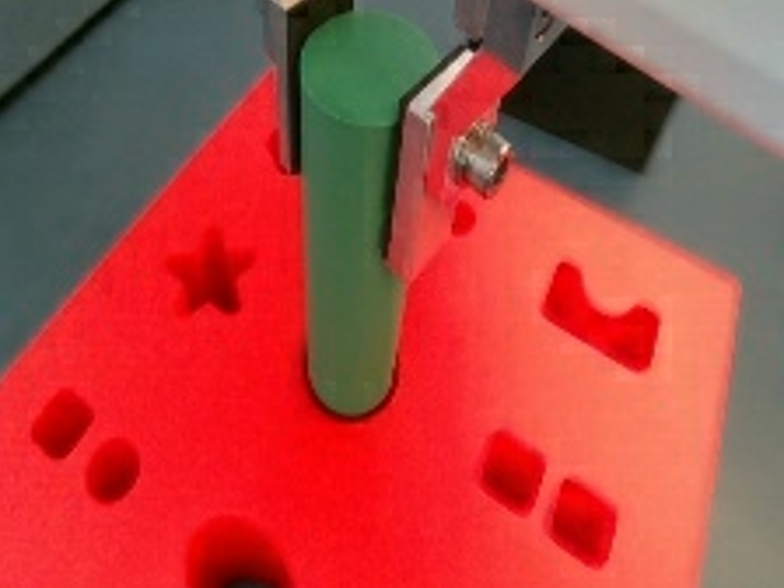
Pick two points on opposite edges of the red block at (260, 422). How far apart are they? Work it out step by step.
Real span ~ 25.0 cm
Opposite edges: (0, 383), (713, 492)
Apparent span = sqrt((713 - 0)**2 + (492 - 383)**2) = 721 px
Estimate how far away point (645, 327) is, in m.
0.219
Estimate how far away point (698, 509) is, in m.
0.179
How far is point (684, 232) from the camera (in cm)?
30.4
